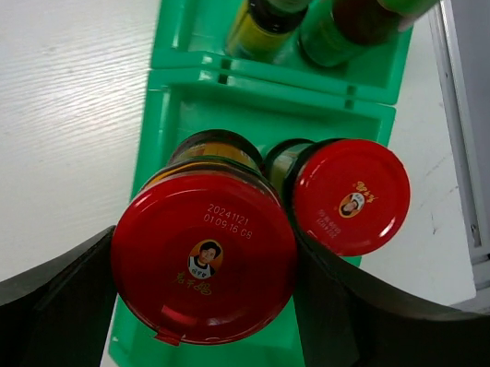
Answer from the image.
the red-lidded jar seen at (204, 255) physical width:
6.3 centimetres
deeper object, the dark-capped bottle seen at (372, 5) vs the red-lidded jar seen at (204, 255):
the dark-capped bottle
